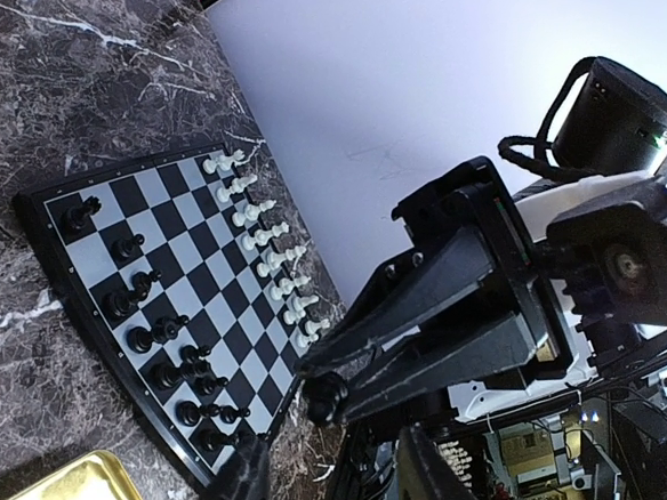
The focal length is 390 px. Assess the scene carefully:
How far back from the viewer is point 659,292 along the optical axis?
74 millimetres

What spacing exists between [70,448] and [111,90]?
12.02 inches

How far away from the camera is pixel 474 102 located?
57.6 cm

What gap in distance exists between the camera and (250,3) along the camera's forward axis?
605 millimetres

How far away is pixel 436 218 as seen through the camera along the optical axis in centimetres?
15.6

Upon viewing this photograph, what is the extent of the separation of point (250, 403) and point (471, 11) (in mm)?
635

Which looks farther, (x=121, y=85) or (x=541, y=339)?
(x=121, y=85)

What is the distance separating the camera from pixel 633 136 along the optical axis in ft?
0.45

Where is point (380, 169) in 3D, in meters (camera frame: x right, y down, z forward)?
(0.080, -0.134, 0.645)

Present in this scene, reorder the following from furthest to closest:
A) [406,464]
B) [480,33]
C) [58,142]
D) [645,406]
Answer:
[645,406], [480,33], [58,142], [406,464]

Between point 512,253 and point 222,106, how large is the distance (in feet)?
1.55

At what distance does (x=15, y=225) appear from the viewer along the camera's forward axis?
192 millimetres

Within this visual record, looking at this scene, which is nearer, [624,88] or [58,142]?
[624,88]

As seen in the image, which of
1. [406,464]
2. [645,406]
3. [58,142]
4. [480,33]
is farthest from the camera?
[645,406]

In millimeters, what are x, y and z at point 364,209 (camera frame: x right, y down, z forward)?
(54, -70, 672)

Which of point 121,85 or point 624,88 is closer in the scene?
point 624,88

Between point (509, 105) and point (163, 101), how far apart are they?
20.10 inches

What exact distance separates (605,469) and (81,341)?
874 millimetres

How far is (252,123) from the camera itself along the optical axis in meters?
0.58

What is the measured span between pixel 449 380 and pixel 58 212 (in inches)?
9.64

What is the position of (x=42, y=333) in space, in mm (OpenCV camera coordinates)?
(-177, 52, 190)

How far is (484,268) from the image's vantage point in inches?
5.30

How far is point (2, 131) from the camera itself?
0.19 m
